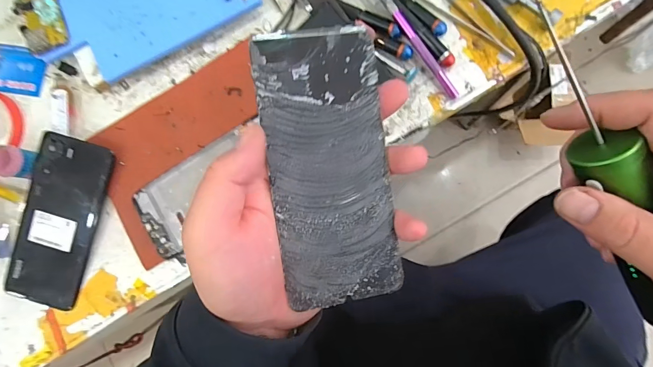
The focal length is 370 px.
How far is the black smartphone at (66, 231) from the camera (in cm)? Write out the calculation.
Opposite edges: (81, 139), (35, 302)
True span across the view ≈ 16.4 cm
Apparent span = sqrt((81 - 35)^2 + (302 - 139)^2) = 169 px
Depth = focal length * true span / apparent span = 370 * 16.4 / 169 = 35.9 cm
